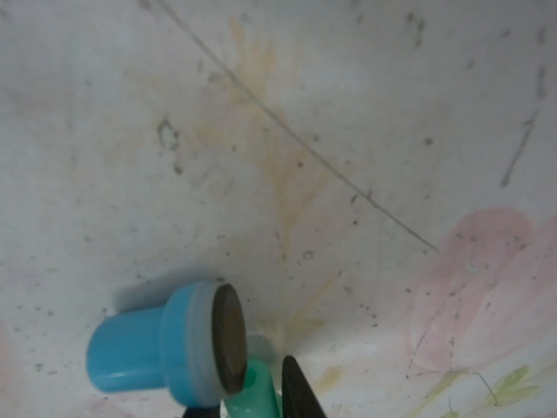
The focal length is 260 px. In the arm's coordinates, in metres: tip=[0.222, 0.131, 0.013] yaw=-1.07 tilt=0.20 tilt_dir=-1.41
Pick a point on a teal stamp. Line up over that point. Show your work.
Teal stamp: pixel (253, 411)
Going straight down, the gripper lands at: (250, 373)
Offset right in the image: about -0.001 m
Offset up in the image: about 0.004 m
Image right, in the arm's axes = (cos(yaw), sin(yaw)) = (cos(-1.07), sin(-1.07)) = (0.480, -0.877)
Image up, in the arm's axes = (-sin(yaw), cos(yaw)) = (0.877, 0.480)
Move = offset right * image right + offset up * image up = -0.001 * (0.480, -0.877) + 0.004 * (0.877, 0.480) = (0.003, 0.003) m
New position = tip + move = (0.222, 0.131) + (0.003, 0.003) = (0.225, 0.134) m
Distance to move = sqrt(0.003^2 + 0.003^2) = 0.004 m
Lined up before the move (within 0.02 m)? 0.004 < 0.02, so yes
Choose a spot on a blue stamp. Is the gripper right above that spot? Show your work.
Blue stamp: pixel (163, 351)
Going straight down, the gripper lands at: (250, 373)
Offset right in the image: about -0.022 m
Offset up in the image: about 0.043 m
Image right, in the arm's axes = (cos(yaw), sin(yaw)) = (cos(-1.07), sin(-1.07)) = (0.480, -0.877)
Image up, in the arm's axes = (-sin(yaw), cos(yaw)) = (0.877, 0.480)
Move = offset right * image right + offset up * image up = -0.022 * (0.480, -0.877) + 0.043 * (0.877, 0.480) = (0.027, 0.040) m
New position = tip + move = (0.222, 0.131) + (0.027, 0.040) = (0.249, 0.171) m
Distance to move = sqrt(0.027^2 + 0.040^2) = 0.048 m
Lined up (within 0.02 m)? 0.048 >= 0.02, so no
